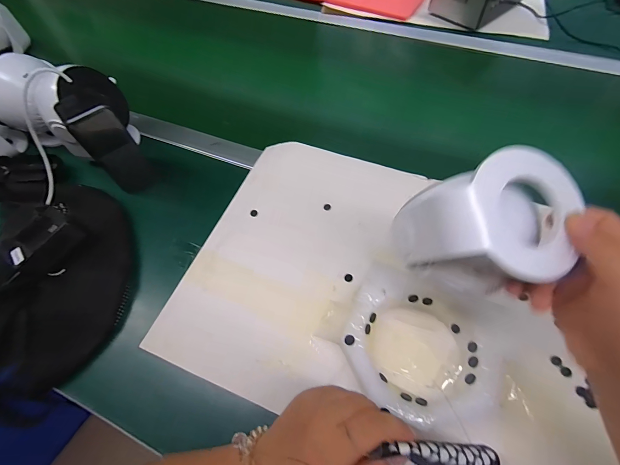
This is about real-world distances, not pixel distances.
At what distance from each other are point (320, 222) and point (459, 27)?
0.586 meters

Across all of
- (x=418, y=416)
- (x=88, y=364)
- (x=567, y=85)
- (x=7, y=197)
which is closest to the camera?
(x=418, y=416)

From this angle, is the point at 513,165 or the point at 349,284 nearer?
the point at 513,165

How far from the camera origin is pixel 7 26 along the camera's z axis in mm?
619

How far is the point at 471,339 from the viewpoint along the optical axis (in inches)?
12.13

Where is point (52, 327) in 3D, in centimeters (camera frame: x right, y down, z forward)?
(-31.4, 11.6, 37.7)

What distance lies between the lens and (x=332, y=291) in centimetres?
36.7

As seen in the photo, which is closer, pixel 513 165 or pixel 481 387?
pixel 513 165

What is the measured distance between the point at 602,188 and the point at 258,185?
1.034 meters

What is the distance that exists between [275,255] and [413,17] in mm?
662

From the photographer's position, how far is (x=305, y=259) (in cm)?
39.4

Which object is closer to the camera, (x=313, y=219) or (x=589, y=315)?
(x=589, y=315)

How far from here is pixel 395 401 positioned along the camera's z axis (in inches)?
10.92

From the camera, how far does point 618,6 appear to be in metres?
0.662

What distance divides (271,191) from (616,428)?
40.1cm

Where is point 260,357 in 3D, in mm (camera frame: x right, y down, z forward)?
(-53, 136, 336)

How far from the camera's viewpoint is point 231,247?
0.401 meters

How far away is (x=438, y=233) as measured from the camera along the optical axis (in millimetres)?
212

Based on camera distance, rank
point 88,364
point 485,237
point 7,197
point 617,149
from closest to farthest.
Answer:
point 485,237, point 88,364, point 7,197, point 617,149

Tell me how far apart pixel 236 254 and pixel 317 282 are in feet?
0.362

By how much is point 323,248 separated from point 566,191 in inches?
9.97

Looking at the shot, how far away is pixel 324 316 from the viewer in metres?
0.351

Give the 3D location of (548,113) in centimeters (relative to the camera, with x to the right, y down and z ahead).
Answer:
(79.7, -39.9, 103.2)
